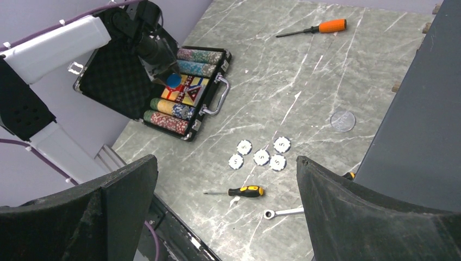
**Question:** Does the wrench located at (271, 214) lie closer than 89 centimetres to the tips of the claw? Answer yes or no.
**Answer:** Yes.

**Question:** Distance between end-effector fingertips and the black-and-yellow-handled screwdriver located at (251, 191), in centimetres?
**Answer:** 39.1 centimetres.

